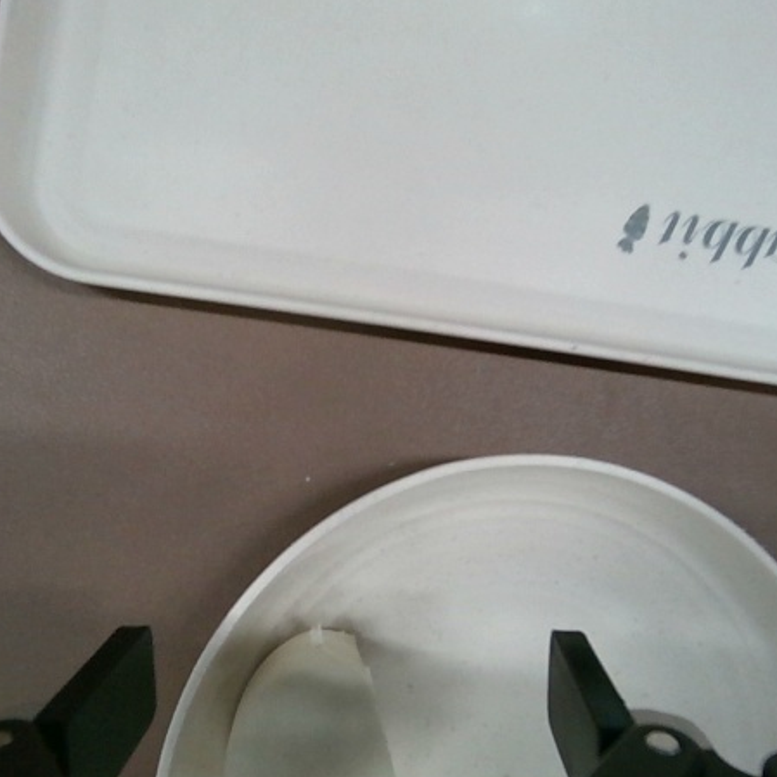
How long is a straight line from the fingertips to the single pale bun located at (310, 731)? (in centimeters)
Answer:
1.7 cm
